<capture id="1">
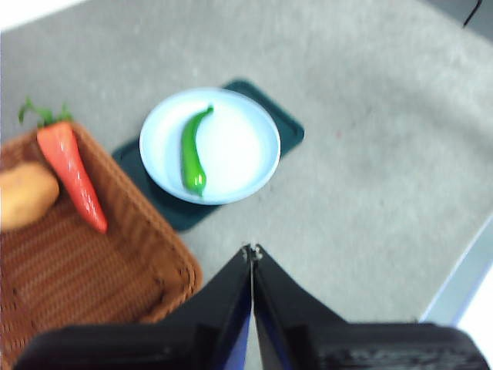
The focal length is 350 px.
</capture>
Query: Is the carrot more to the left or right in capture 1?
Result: Left
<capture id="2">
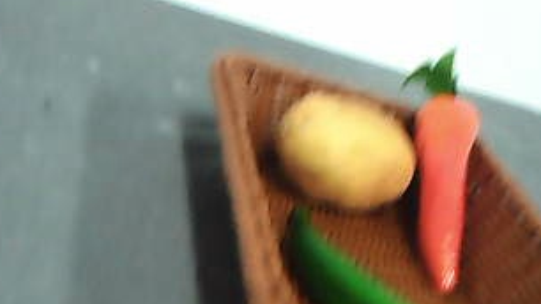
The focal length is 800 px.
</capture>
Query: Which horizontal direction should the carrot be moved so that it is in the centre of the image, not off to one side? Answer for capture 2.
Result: Left
